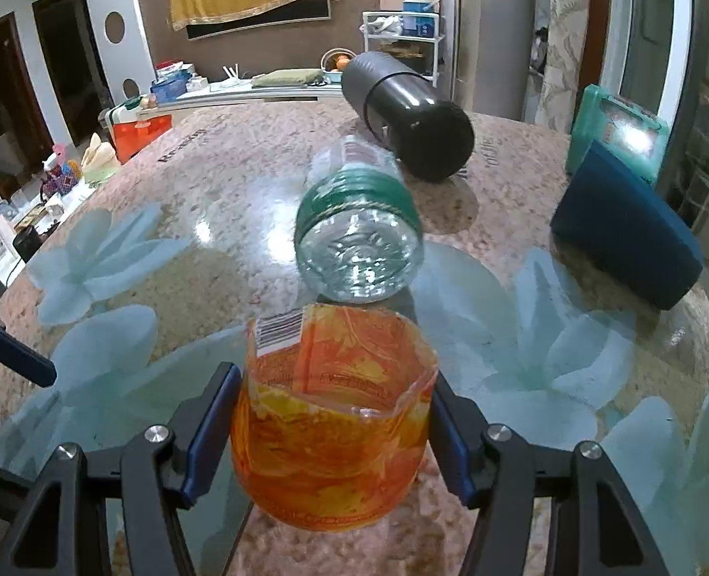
(1) Say how much deeper the spot at pixel (214, 158) sits than the spot at pixel (371, 540). I need it in centimeters.
Solution: 20.8
(2) distance from the dark flask at (408, 116) to the spot at pixel (544, 529), in centimeters?
Solution: 27.1
(3) what is distance of the dark flask at (408, 116) to the camera
I need it in centimeters.
Solution: 22.8
(4) What is the distance between the camera and the spot at pixel (176, 138), in centimeters?
Solution: 37.4
(5) Say whether the spot at pixel (544, 529) sits closer to the lens than the spot at pixel (147, 228) does.
Solution: Yes
(6) closer one? the spot at pixel (88, 440) / the spot at pixel (244, 459)
Solution: spot at pixel (244, 459)
